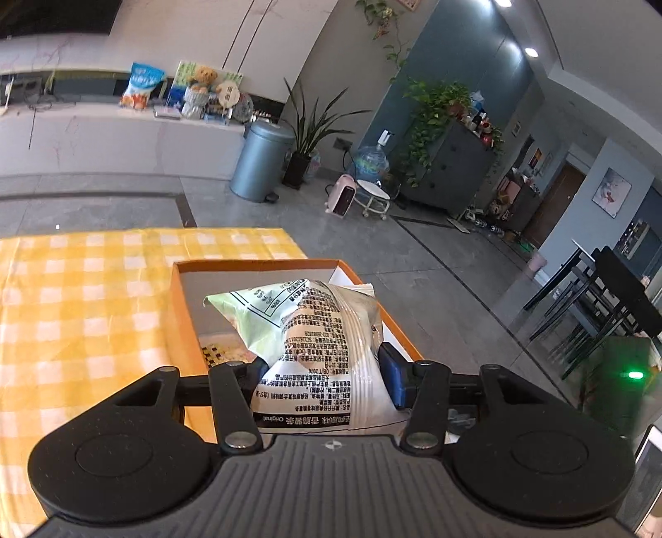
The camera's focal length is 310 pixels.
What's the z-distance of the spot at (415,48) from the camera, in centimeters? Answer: 176.1 centimeters, roughly.
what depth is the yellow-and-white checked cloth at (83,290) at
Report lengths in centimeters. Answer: Depth: 27.8 centimeters.
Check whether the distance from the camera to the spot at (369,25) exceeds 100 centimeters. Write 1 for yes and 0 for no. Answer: 1
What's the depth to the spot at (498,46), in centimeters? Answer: Roughly 206.7 centimeters from the viewpoint.
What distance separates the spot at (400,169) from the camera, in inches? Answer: Somewhere near 95.5 inches.
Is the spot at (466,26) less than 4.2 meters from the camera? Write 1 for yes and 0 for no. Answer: 1
